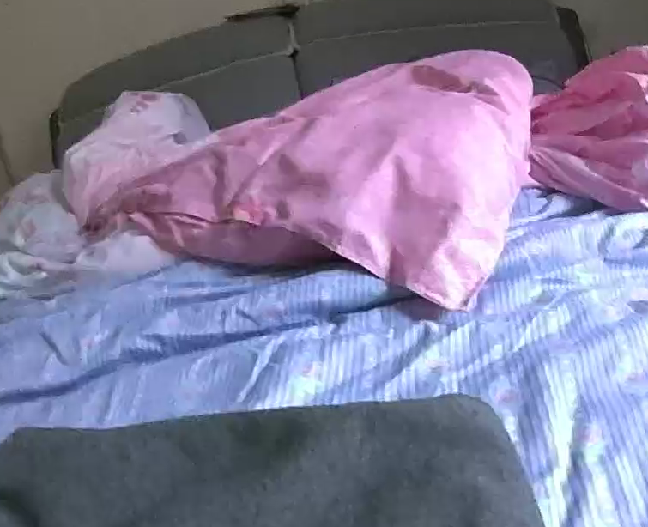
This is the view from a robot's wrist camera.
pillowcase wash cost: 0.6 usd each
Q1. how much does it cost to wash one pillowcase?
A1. it costs 0.6 usd to wash one pillowcase.

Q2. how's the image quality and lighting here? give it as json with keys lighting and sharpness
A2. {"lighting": "soft, daylight-like", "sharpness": "a bit soft"}

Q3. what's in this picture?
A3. an unmade bed with a light blue striped sheet, rumpled pink and white floral bedding near a dark grey headboard, and a dark grey fabric-like thing in the foreground.

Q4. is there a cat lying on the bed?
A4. no, there's no cat on the bed.

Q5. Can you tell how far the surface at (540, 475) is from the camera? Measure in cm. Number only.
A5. 28.5

